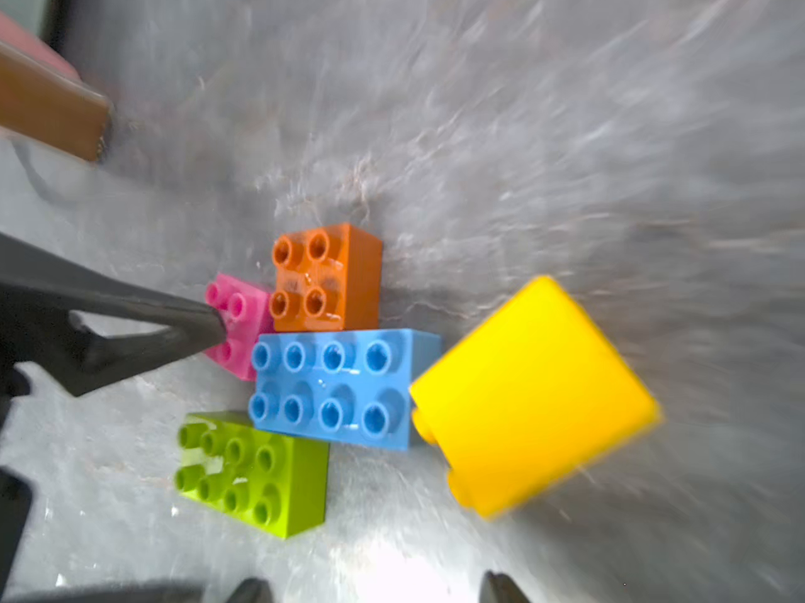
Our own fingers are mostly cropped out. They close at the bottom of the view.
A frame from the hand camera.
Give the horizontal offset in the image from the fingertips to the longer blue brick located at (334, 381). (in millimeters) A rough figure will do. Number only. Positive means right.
-13
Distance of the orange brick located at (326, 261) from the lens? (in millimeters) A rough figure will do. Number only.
130
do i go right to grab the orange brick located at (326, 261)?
no
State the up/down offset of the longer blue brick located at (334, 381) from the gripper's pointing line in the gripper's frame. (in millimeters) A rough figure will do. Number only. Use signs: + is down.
-24
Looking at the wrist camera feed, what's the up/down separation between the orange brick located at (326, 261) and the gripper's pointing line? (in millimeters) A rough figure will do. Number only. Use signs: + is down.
-54
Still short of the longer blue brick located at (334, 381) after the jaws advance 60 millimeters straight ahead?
no
